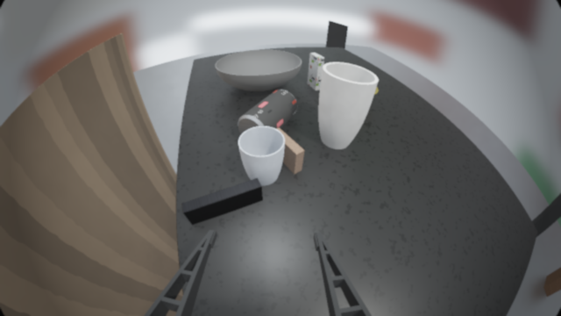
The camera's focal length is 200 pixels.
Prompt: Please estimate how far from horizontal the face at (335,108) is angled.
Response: around 87°

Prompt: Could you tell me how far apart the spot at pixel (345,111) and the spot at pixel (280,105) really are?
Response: around 126 millimeters

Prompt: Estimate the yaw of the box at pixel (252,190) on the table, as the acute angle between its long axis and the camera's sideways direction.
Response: around 26°

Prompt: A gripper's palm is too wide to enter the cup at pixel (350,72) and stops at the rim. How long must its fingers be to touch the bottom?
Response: around 138 millimeters

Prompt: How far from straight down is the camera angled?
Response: around 44°

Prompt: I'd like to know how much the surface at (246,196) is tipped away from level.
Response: around 89°

